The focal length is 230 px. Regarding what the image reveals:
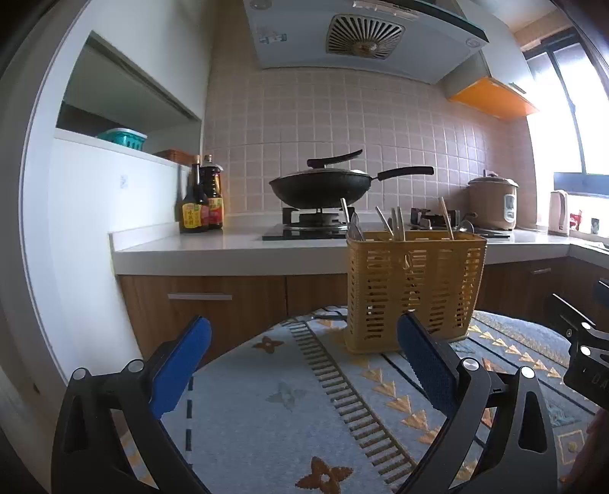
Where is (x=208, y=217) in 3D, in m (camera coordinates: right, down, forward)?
(-0.335, -0.120, 0.758)

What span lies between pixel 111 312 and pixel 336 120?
1.058 m

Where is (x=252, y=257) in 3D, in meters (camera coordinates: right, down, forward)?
(-0.091, 0.009, 0.403)

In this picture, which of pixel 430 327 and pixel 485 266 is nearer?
pixel 430 327

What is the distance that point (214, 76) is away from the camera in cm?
83.6

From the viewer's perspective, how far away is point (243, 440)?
148mm

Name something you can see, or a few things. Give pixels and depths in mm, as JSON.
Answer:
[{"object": "yellow slotted utensil basket", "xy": [414, 288], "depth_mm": 247}, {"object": "white kitchen counter", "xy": [228, 247], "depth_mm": 411}, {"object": "black wok", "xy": [319, 186], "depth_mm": 587}, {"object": "round patterned table", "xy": [266, 410], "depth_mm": 186}]

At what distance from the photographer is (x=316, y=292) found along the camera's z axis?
1.437 feet

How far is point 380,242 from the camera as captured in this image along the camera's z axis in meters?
0.236

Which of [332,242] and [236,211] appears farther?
[236,211]

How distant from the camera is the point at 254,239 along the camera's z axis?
20.44 inches

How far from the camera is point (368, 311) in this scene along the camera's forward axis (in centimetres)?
25.9

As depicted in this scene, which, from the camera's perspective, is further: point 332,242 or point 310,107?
point 310,107

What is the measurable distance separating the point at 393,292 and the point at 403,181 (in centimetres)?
88.3

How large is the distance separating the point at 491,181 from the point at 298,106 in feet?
3.053

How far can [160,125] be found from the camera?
2.671ft

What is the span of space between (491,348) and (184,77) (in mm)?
1145

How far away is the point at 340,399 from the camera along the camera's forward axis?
19.8 cm
